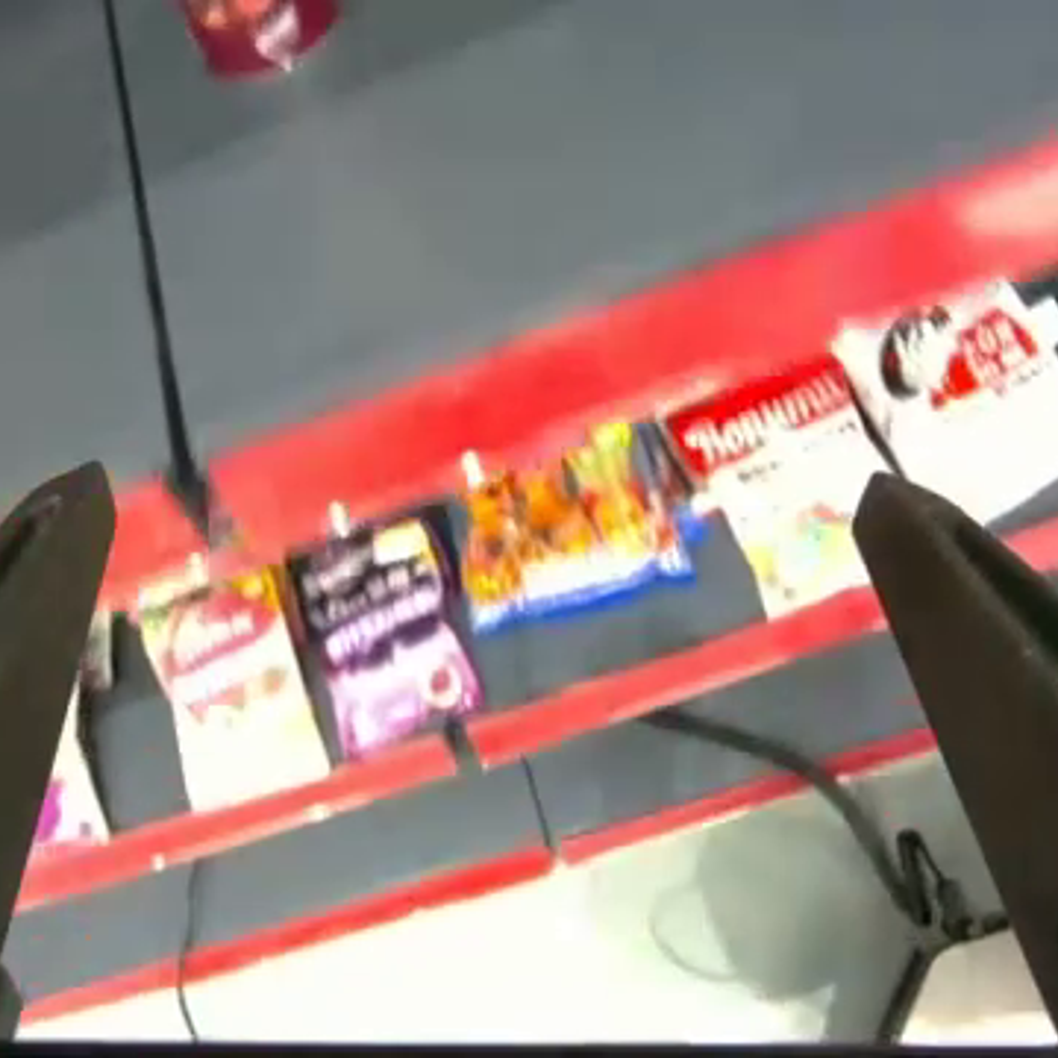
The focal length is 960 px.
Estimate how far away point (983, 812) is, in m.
0.101
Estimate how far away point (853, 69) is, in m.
0.322
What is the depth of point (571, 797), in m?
1.029
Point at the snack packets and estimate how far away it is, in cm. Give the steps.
Location: (360, 636)
Edge pixels: (323, 656), (446, 617)
Apparent size = √((446 - 323)² + (656 - 617)²) = 129 px
Physical size ≈ 9.8 cm
Distance = focal length × physical size / apparent size = 960 × 9.8 / 129 = 72.9 cm
